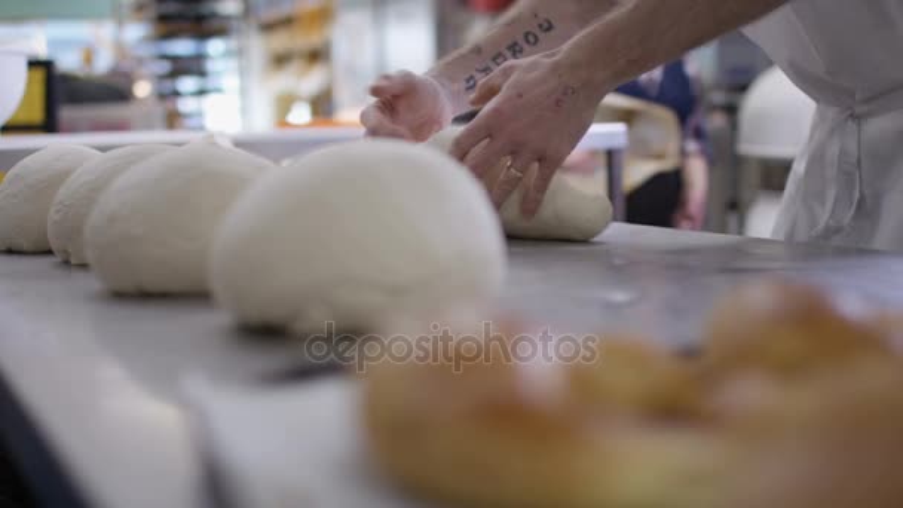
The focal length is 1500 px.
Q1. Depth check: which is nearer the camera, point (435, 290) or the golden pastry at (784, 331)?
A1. The golden pastry at (784, 331) is closer to the camera.

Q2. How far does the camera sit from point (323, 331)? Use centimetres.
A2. Roughly 105cm.

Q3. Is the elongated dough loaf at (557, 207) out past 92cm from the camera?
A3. yes

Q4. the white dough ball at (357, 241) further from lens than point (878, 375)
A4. yes

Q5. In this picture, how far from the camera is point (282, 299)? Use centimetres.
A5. 104cm from the camera.

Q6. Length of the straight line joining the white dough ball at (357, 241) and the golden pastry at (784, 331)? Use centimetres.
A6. It's about 32cm.

